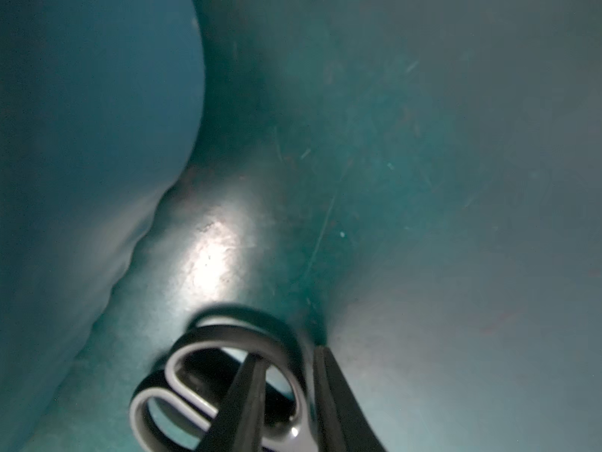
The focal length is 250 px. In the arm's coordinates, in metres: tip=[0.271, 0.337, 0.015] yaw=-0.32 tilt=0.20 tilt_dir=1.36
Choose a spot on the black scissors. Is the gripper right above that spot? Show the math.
Black scissors: pixel (227, 336)
Going straight down, the gripper lands at: (277, 368)
Offset right in the image ≈ -0.018 m
Offset up in the image ≈ 0.015 m
Image right, in the arm's axes = (cos(yaw), sin(yaw)) = (cos(-0.32), sin(-0.32)) = (0.949, -0.315)
Image up, in the arm's axes = (-sin(yaw), cos(yaw)) = (0.315, 0.949)
Move = offset right × image right + offset up × image up = -0.018 × (0.949, -0.315) + 0.015 × (0.315, 0.949) = (-0.012, 0.020) m
New position = tip + move = (0.271, 0.337) + (-0.012, 0.020) = (0.259, 0.357) m
Distance to move = √((-0.012)² + 0.020²) = 0.023 m
Lined up (within 0.02 m)? 0.023 ≥ 0.02, so no
